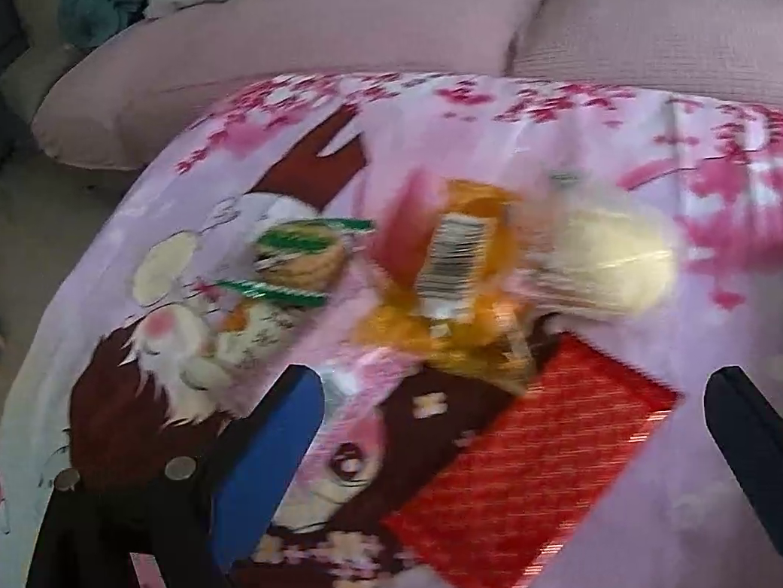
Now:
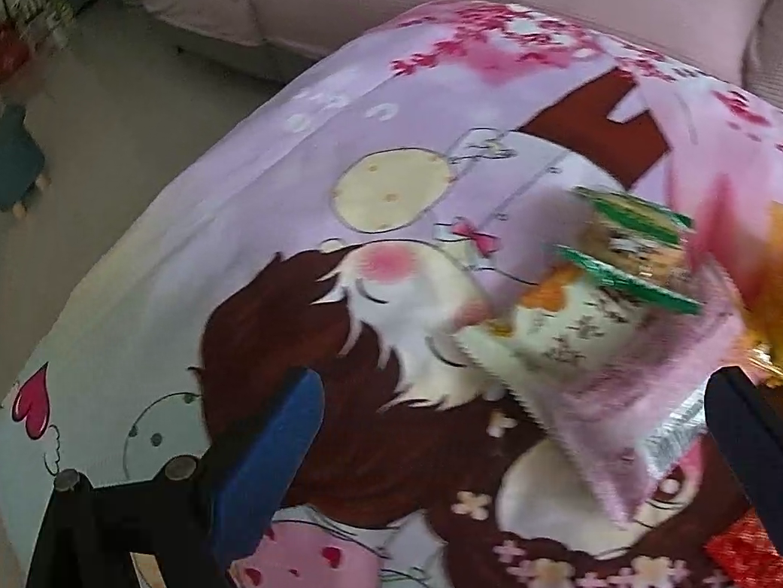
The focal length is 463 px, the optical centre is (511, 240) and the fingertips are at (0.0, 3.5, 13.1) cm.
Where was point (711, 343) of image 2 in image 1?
[328, 329]
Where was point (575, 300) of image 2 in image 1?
[254, 318]
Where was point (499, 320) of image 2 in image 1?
[213, 347]
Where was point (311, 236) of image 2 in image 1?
[119, 318]
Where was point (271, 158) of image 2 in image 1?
[100, 269]
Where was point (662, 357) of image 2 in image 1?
[286, 350]
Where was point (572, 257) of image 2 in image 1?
[236, 286]
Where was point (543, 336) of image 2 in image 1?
[236, 352]
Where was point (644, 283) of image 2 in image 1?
[286, 290]
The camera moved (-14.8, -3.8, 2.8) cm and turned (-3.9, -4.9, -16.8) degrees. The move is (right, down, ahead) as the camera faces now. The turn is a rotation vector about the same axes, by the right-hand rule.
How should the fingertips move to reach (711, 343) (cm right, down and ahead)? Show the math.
Match in image 1: (328, 329)
Lens distortion: too large to triangulate
Estimated depth ≈ 16.8 cm
Right of the camera ≈ 7.9 cm
Down from the camera ≈ 4.1 cm
From the fingertips = (right, down, depth) - fingertips = (7.9, 4.1, 16.8) - (0.0, 3.5, 13.1) = (7.9, 0.6, 3.7) cm
Is that point where the fingertips would close? no
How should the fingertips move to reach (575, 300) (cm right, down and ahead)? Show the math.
Match in image 1: (254, 318)
Lens distortion: too large to triangulate
Estimated depth ≈ 19.8 cm
Right of the camera = (x - centre x) * depth / focal length = (575 - 511) * 19.8 / 463 = 2.7 cm
Down from the camera = (y - centre y) * depth / focal length = (300 - 240) * 19.8 / 463 = 2.6 cm
From the fingertips = (right, down, depth) - fingertips = (2.7, 2.6, 19.8) - (0.0, 3.5, 13.1) = (2.7, -0.9, 6.7) cm
Is that point where the fingertips would close? no
